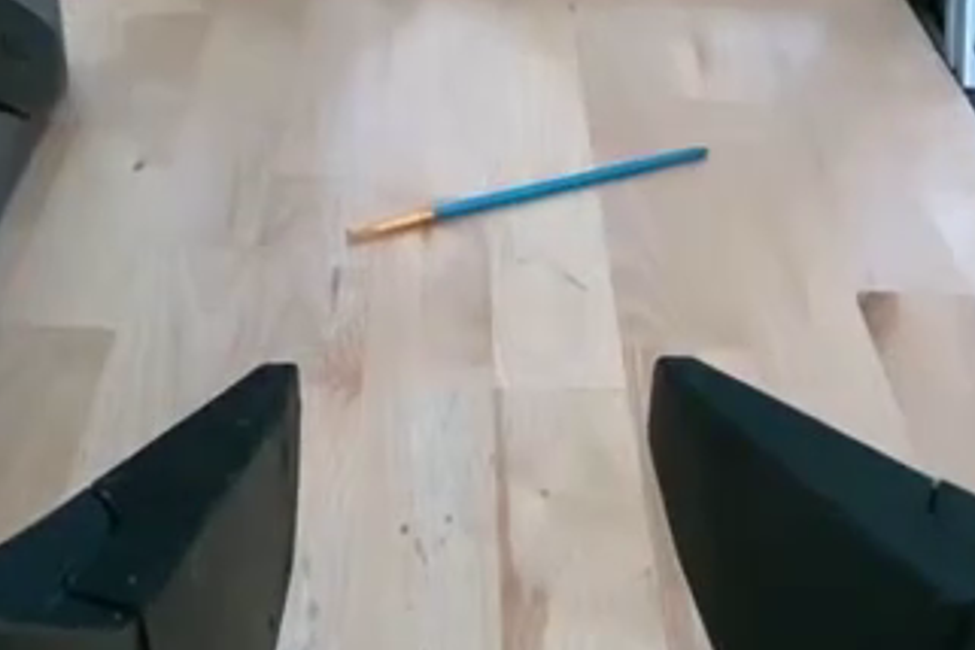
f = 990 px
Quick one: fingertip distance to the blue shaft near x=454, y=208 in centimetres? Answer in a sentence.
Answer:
The fingertips are 30.2 cm from the blue shaft near x=454, y=208.
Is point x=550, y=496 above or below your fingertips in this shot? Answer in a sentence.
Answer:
In the shot, point x=550, y=496 is below the fingertips.
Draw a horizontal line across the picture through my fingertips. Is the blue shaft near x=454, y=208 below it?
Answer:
No.
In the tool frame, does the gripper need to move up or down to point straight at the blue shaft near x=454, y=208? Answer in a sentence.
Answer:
To aim directly at the blue shaft near x=454, y=208, the end effector must shift, in its own frame, down.
